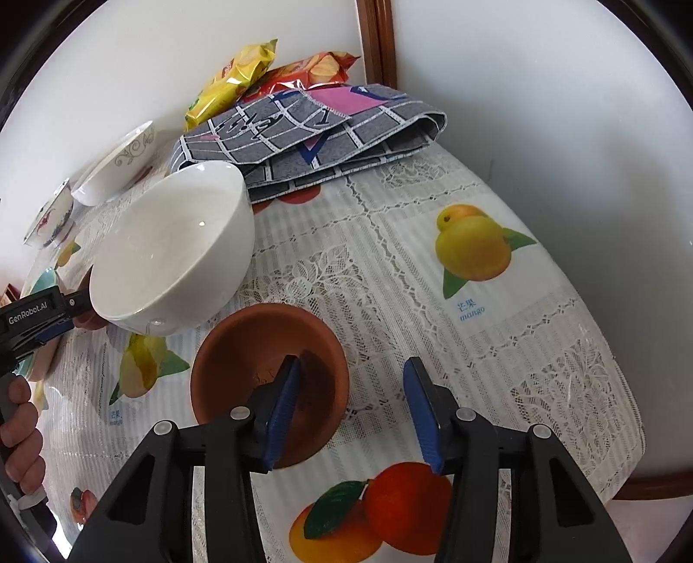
Measured from the camera, point (501, 355) is 4.8 inches away.
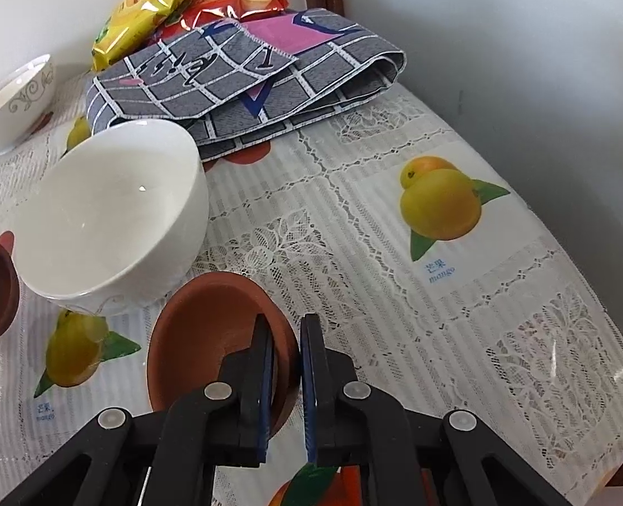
Measured from the camera, point (216, 399) is 2.8 inches away.
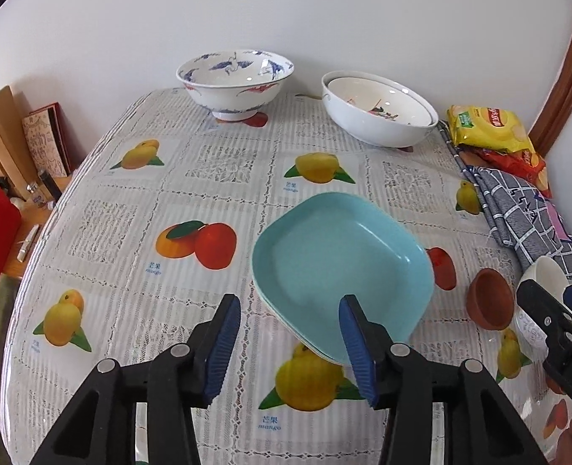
Measured from the camera, point (273, 54) is 14.6 inches away.
